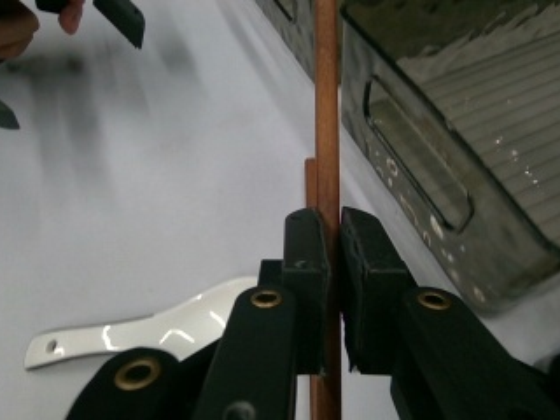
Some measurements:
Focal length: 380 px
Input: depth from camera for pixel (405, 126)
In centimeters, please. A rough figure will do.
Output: Depth: 17 centimeters.
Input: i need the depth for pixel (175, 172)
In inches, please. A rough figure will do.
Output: It's 10 inches away.
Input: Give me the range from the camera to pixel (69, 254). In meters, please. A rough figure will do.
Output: Roughly 0.22 meters from the viewpoint.
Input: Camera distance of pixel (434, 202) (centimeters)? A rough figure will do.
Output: About 17 centimeters from the camera.
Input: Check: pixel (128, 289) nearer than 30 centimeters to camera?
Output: yep
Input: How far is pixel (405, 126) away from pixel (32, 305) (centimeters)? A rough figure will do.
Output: 22 centimeters or so.
